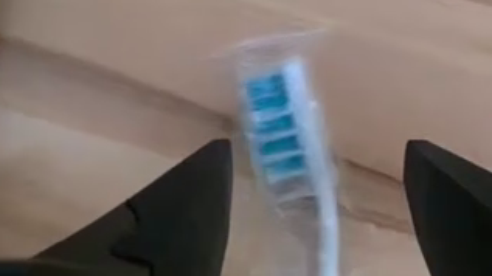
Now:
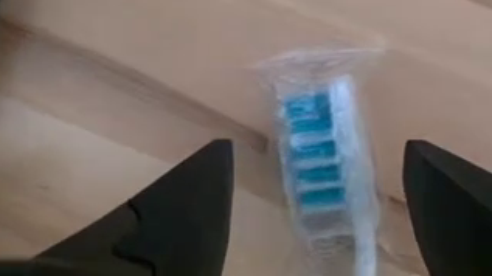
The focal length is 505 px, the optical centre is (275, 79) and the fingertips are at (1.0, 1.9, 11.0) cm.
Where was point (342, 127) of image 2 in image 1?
[297, 101]
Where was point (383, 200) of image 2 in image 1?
[339, 162]
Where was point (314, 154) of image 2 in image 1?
[275, 128]
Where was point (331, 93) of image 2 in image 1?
[285, 73]
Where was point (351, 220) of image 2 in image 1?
[312, 183]
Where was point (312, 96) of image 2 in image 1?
[269, 77]
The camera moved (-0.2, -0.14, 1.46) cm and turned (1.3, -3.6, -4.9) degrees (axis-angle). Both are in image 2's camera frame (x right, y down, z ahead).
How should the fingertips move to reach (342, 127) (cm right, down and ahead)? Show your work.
In image 1: (297, 101)
Lens distortion: small
Corrected for the turn = (297, 101) rotated by (-1.3, 3.6, 4.9) degrees = (326, 116)
Disparity in x = 326 - 342 = -16 px
Pixels from centre = 326 - 275 = 51 px
Depth = (focal length * move right - pixels from centre * move ahead) / disparity = (505 * (-0.2) - 51 * 1.46) / (-16) = (-101 - 74.46) / (-16) = -175.46 / (-16) = 11.0 cm
Right of the camera = (x - centre x) * depth / focal length = (342 - 275) * 11.0 / 505 = 1.5 cm
Down from the camera = (y - centre y) * depth / focal length = (127 - 79) * 11.0 / 505 = 1.0 cm
From the fingertips = (right, down, depth) - fingertips = (1.5, 1.0, 11.0) - (1.0, 1.9, 11.0) = (0.5, -0.9, 0.0) cm
If I closed now, would that point be between the fingertips? yes
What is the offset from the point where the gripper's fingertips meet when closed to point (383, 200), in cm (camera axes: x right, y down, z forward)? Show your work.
In image 1: (339, 162)
Lens distortion: small
Corrected for the turn = (339, 162) rotated by (-1.3, 3.6, 4.9) degrees = (364, 181)
Disparity in x = 364 - 383 = -19 px
Pixels from centre = 364 - 275 = 89 px
Depth = (focal length * move right - pixels from centre * move ahead) / disparity = (505 * (-0.2) - 89 * 1.46) / (-19) = (-101 - 129.94) / (-19) = -230.94 / (-19) = 12.2 cm
Right of the camera = (x - centre x) * depth / focal length = (383 - 275) * 12.2 / 505 = 2.6 cm
Down from the camera = (y - centre y) * depth / focal length = (200 - 79) * 12.2 / 505 = 2.9 cm
From the fingertips = (right, down, depth) - fingertips = (2.6, 2.9, 12.2) - (1.0, 1.9, 11.0) = (1.6, 1.0, 1.2) cm
If I closed now, would that point be between the fingertips? maybe
